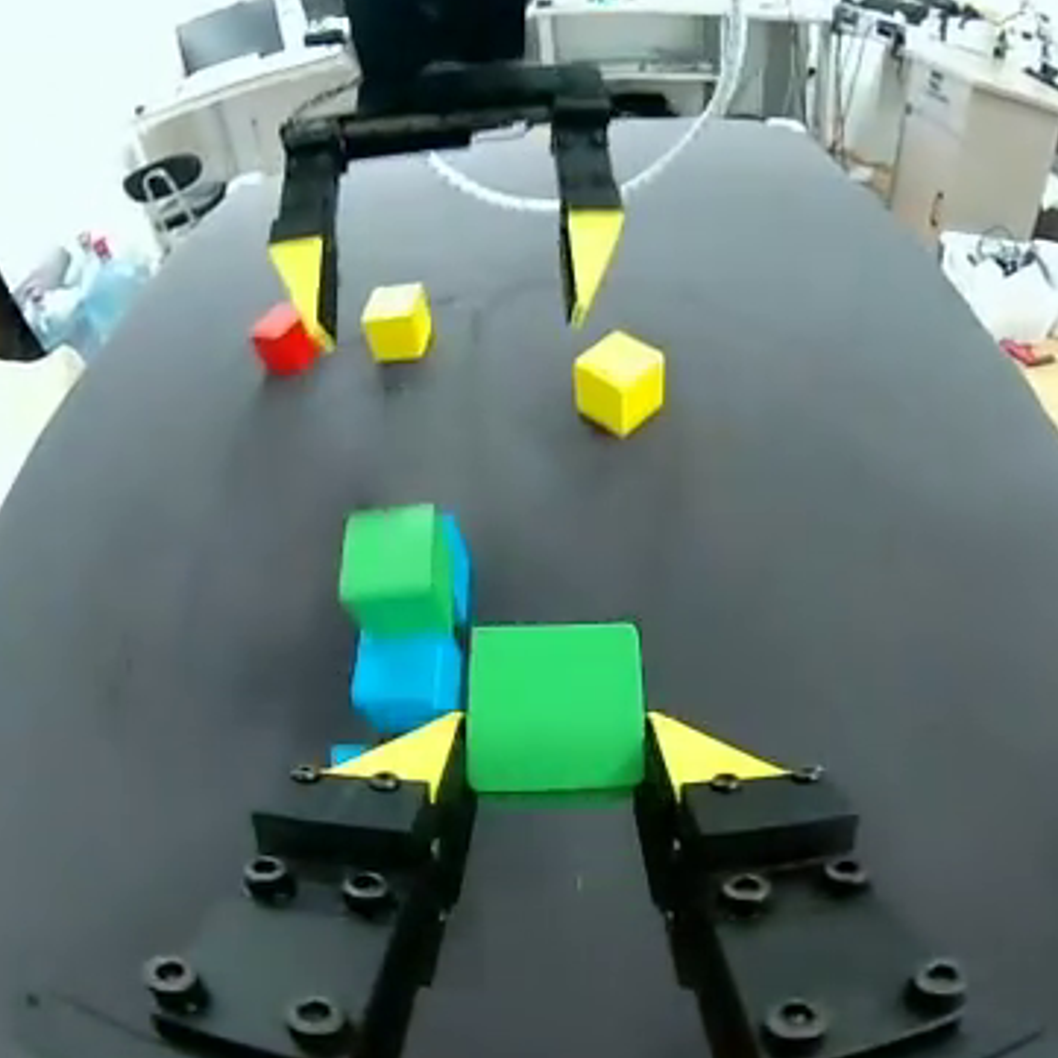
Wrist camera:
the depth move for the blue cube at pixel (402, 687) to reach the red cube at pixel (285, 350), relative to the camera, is farther
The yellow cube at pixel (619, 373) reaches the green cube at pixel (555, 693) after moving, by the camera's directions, 1 in left, 3 in down and 7 in back.
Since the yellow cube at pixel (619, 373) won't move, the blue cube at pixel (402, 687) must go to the right in the image to meet it.
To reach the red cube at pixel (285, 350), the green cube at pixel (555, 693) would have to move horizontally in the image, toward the left.
